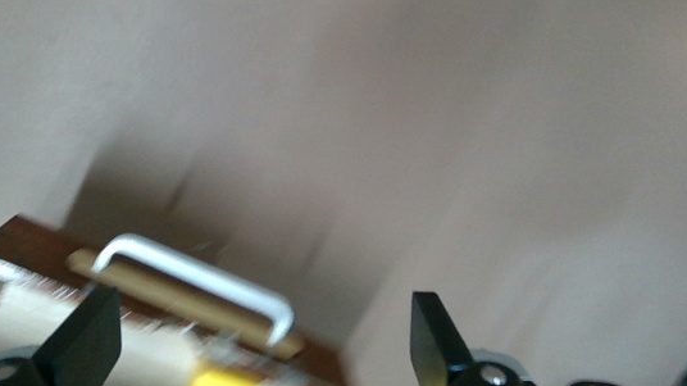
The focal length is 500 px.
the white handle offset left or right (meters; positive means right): -0.10
